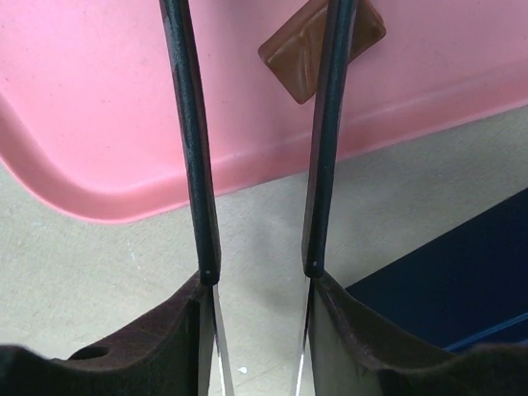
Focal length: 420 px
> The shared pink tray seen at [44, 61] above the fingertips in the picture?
yes
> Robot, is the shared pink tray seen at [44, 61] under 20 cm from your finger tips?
yes
